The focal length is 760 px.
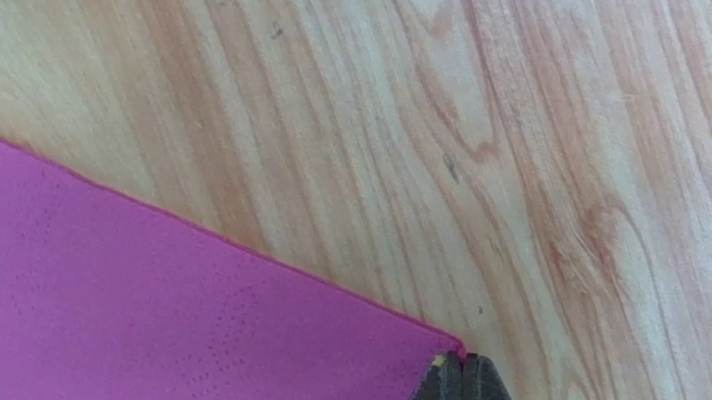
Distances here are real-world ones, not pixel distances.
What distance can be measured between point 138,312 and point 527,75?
94mm

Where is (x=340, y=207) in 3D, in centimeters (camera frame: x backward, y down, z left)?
(-15.2, 0.2, 0.3)

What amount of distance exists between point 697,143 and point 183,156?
0.099 m

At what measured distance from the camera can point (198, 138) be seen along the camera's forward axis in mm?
157

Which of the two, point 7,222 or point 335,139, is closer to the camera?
point 335,139

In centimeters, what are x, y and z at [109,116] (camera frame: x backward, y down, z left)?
(-16.2, -1.6, 4.8)

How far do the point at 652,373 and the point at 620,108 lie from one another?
52 mm

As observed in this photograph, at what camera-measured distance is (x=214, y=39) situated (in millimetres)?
154

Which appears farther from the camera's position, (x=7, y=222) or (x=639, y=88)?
(x=7, y=222)

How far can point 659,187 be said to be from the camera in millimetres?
136

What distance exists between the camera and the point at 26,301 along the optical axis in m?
0.172

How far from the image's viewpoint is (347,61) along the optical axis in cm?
14.8

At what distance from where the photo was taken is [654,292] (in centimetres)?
13.8

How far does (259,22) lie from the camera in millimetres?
151

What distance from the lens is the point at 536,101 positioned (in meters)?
0.140

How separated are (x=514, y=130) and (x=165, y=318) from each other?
8.2 centimetres

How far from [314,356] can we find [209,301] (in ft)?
0.081

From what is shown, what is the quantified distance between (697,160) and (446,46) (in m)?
0.051

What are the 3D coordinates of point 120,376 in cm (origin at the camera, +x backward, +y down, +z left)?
(-16.9, 3.8, 5.0)

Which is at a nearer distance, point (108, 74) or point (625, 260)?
point (625, 260)

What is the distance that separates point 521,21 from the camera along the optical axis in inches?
5.46
